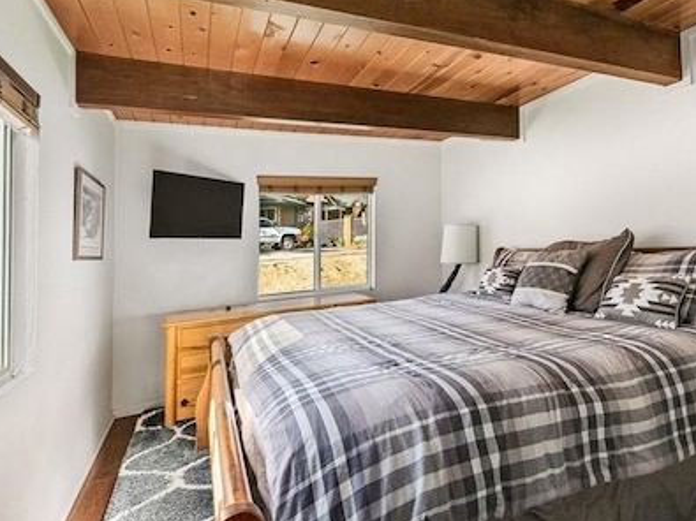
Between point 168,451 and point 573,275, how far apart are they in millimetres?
2630

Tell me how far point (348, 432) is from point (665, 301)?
1.67 metres

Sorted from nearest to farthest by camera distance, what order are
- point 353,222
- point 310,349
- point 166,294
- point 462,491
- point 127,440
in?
point 462,491 → point 310,349 → point 127,440 → point 166,294 → point 353,222

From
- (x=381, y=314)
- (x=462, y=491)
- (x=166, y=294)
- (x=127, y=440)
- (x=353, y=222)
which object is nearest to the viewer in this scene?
(x=462, y=491)

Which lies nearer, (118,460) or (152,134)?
(118,460)

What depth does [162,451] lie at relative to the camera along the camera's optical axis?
8.94ft

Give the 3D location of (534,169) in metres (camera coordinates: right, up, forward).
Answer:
(1.52, 0.75, 3.32)

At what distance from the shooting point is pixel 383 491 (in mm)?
1081

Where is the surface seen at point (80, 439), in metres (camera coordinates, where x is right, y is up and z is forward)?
(-1.41, -0.93, 2.40)

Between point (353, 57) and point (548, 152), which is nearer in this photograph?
point (353, 57)

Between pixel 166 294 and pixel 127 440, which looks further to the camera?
pixel 166 294

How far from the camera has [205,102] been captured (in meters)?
2.55

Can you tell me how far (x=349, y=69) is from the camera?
101 inches

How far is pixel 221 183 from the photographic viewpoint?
3.58 m

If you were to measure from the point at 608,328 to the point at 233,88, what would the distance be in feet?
8.00

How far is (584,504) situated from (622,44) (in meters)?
2.06

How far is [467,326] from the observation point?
2.03 m

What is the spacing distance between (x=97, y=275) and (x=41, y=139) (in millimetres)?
1223

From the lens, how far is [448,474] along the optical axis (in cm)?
113

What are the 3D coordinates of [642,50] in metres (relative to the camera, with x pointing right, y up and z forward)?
(1.54, 1.10, 2.06)

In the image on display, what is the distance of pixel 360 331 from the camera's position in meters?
1.96

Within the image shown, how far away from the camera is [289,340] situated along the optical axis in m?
1.86

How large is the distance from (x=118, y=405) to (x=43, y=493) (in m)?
1.63
